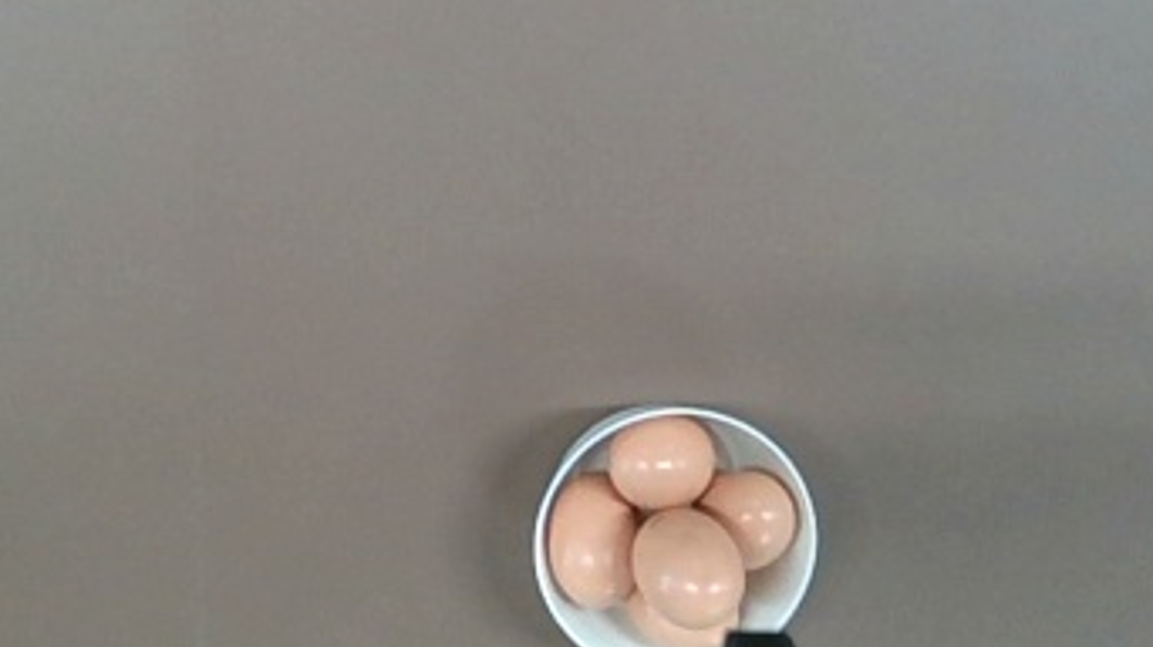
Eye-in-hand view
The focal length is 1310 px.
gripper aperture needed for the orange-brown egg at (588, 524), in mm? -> 35
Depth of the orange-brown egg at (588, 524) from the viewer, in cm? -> 54.4
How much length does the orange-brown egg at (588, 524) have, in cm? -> 5.5
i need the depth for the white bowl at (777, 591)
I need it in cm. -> 55.0
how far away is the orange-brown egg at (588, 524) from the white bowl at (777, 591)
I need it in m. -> 0.086
